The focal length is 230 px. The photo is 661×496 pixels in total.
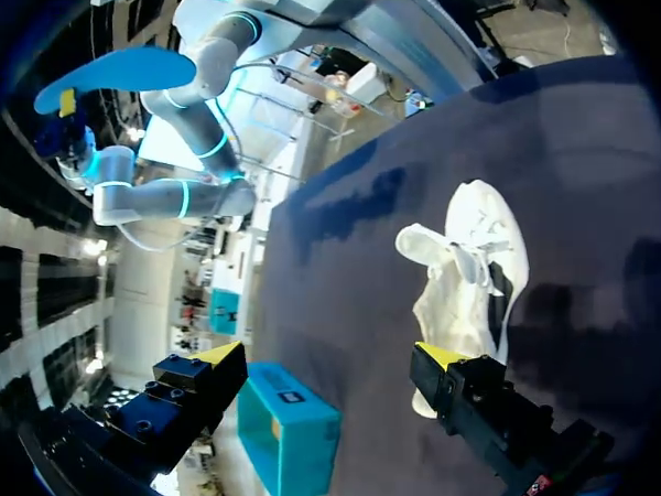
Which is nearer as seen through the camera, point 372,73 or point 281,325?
point 281,325

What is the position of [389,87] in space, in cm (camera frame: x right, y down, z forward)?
(56.2, -155.1, 180.7)

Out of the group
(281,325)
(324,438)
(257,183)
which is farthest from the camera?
(257,183)

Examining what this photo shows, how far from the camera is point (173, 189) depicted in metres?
0.459

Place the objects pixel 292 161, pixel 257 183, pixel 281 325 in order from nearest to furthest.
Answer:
pixel 281 325 < pixel 292 161 < pixel 257 183

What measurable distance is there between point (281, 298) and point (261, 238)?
0.936 m

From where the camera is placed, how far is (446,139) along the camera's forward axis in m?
0.351

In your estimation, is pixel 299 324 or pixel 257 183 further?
pixel 257 183

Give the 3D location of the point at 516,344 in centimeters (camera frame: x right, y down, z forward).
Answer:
(22.6, 11.4, 19.7)

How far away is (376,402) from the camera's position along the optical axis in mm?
347

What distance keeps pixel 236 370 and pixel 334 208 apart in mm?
554

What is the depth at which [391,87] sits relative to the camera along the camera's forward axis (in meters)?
1.790

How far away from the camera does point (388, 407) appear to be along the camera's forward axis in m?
0.324

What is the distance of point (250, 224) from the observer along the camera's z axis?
4.033 meters

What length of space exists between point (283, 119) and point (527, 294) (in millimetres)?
3558

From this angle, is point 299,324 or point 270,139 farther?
point 270,139

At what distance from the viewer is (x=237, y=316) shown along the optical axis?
1403mm

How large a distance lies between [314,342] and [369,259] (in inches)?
10.32

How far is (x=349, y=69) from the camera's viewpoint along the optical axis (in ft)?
6.487

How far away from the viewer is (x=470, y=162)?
0.306m

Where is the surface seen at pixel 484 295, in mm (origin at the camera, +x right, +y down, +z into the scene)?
(145, 44, 182)

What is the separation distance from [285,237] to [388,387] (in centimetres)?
64.0

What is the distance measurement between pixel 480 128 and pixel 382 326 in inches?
15.28
